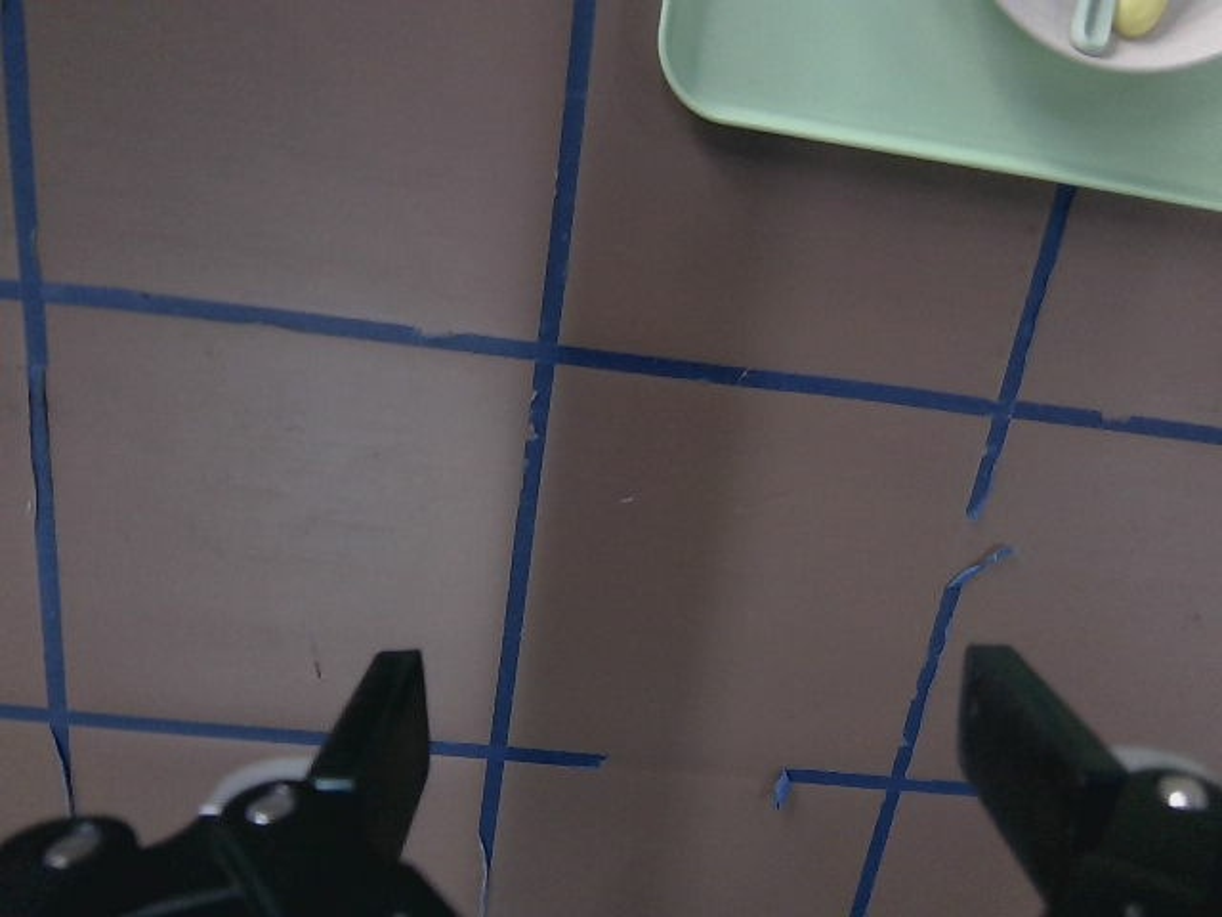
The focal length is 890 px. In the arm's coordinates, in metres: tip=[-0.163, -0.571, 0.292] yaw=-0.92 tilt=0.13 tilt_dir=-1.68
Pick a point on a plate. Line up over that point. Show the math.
Plate: pixel (1186, 39)
Going straight down, the gripper lands at: (606, 361)
Offset right in the picture ≈ 0.262 m
Offset up in the picture ≈ 0.140 m
Picture right, in the arm's axes = (cos(yaw), sin(yaw)) = (cos(-0.92), sin(-0.92)) = (0.606, -0.796)
Picture up, in the arm's axes = (-sin(yaw), cos(yaw)) = (0.796, 0.606)
Move = offset right · picture right + offset up · picture up = 0.262 · (0.606, -0.796) + 0.140 · (0.796, 0.606) = (0.270, -0.124) m
Goal = tip + move = (-0.163, -0.571) + (0.270, -0.124) = (0.107, -0.695) m
Distance to move = √(0.270² + (-0.124)²) = 0.297 m
Lined up before the move (within 0.02 m)? 0.297 ≥ 0.02, so no
